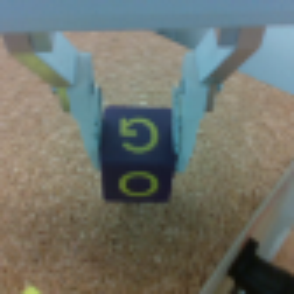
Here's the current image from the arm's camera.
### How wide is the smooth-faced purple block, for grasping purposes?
About 1.3 in.

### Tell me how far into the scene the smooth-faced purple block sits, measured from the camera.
Close to 6.9 in.

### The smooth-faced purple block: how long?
Looks like 2.0 in.

